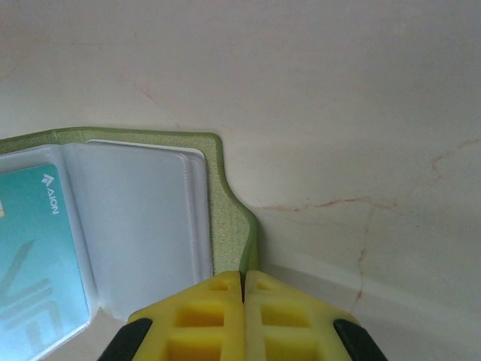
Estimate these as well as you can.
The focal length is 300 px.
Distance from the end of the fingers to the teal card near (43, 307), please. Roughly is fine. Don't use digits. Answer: eleven centimetres
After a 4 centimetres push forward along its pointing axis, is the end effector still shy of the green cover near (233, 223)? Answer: no
